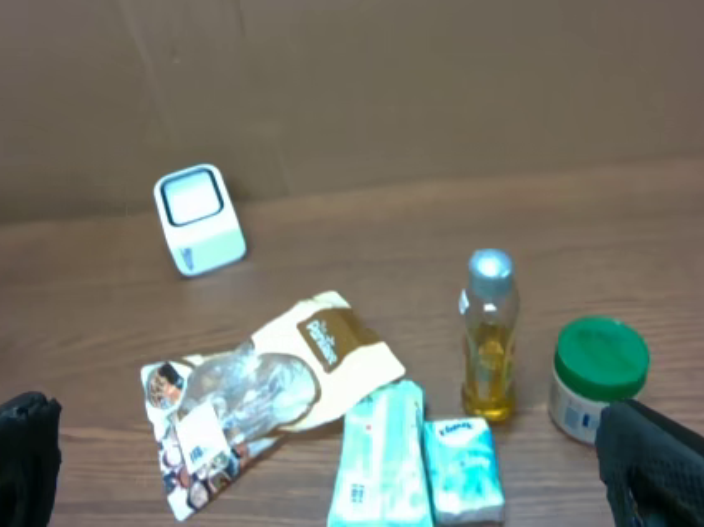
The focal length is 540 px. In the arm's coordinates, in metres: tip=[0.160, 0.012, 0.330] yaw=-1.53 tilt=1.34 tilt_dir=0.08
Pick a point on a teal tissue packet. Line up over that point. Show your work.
Teal tissue packet: at (458, 438)
Where the gripper would land: below the picture
Gap right in the picture ~ 0.041 m
Gap up in the picture ~ 0.181 m
Picture right, in the arm's axes = (cos(yaw), sin(yaw)) = (cos(-1.53), sin(-1.53)) = (0.041, -0.999)
Picture up, in the arm's axes = (-sin(yaw), cos(yaw)) = (0.999, 0.041)
Move = gap right * picture right + gap up * picture up = 0.041 * (0.041, -0.999) + 0.181 * (0.999, 0.041) = (0.182, -0.034) m
Target = tip + move = (0.160, 0.012) + (0.182, -0.034) = (0.342, -0.022) m
Distance to move = sqrt(0.182**2 + (-0.034)**2) = 0.185 m
Lined up before moving (within 0.02 m)? 0.185 >= 0.02, so no
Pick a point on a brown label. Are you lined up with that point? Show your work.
Brown label: at (333, 330)
Where the gripper would land: below the picture
Gap right in the picture ~ -0.060 m
Gap up in the picture ~ 0.298 m
Picture right, in the arm's axes = (cos(yaw), sin(yaw)) = (cos(-1.53), sin(-1.53)) = (0.041, -0.999)
Picture up, in the arm's axes = (-sin(yaw), cos(yaw)) = (0.999, 0.041)
Move = gap right * picture right + gap up * picture up = -0.060 * (0.041, -0.999) + 0.298 * (0.999, 0.041) = (0.295, 0.072) m
Target = tip + move = (0.160, 0.012) + (0.295, 0.072) = (0.455, 0.084) m
Distance to move = sqrt(0.295**2 + 0.072**2) = 0.304 m
Lined up (within 0.02 m)? 0.304 >= 0.02, so no
